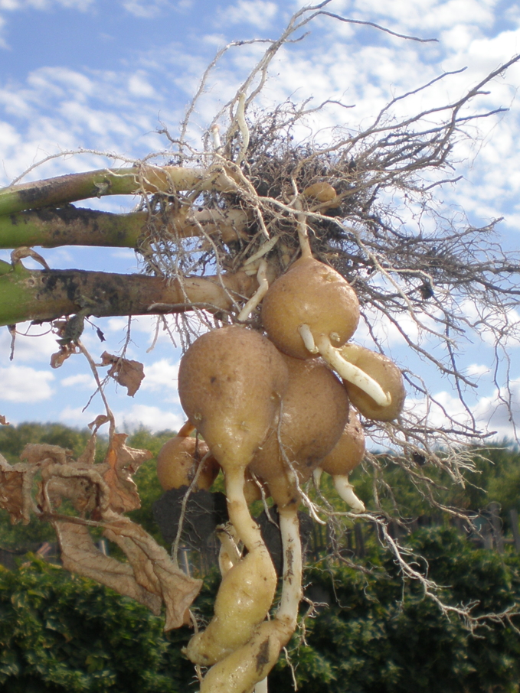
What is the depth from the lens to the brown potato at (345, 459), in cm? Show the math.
Edges: (352, 406), (352, 509)
Actual size parallel to the image plane ≈ 5.9 cm
Apparent size = 509 - 406 = 103 px
Focal length ≈ 920 px
Depth = focal length * actual size / apparent size = 920 * 5.9 / 103 = 52.7 cm
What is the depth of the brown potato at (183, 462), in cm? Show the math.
Edges: (156, 466), (220, 466)
Actual size parallel to the image plane ≈ 3.6 cm
Apparent size = 220 - 156 = 64 px
Depth = focal length * actual size / apparent size = 920 * 3.6 / 64 = 51.8 cm
